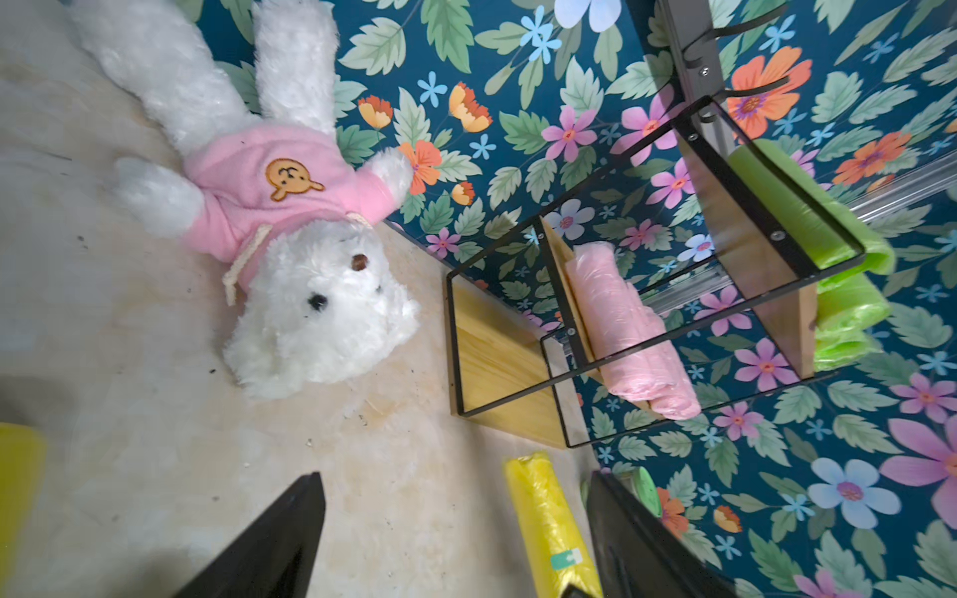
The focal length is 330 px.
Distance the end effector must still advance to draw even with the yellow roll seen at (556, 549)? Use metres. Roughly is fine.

The fingertips would draw even with the yellow roll seen at (556, 549) after a forward move of 0.11 m.

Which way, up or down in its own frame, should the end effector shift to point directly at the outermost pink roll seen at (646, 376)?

For pointing at the outermost pink roll seen at (646, 376), the required vertical shift in the tool frame is down.

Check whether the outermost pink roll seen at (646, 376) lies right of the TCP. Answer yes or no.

yes

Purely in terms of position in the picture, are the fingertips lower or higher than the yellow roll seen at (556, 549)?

The fingertips are higher in the picture.

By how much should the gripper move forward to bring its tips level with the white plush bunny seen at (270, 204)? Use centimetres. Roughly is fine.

In the gripper's forward direction, the gap from the tips to the white plush bunny seen at (270, 204) measures 19 cm.

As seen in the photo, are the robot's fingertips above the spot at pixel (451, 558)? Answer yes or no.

Yes.

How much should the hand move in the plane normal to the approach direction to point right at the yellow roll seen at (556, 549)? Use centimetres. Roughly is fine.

To line the gripper up with the yellow roll seen at (556, 549) in its own frame, it should move 8 cm right and 23 cm down.

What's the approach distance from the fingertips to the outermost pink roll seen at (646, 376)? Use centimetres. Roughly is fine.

The along-axis distance from the fingertips to the outermost pink roll seen at (646, 376) works out to 19 cm.

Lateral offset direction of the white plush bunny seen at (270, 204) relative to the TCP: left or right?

Relative to the end effector, the white plush bunny seen at (270, 204) falls on the left.

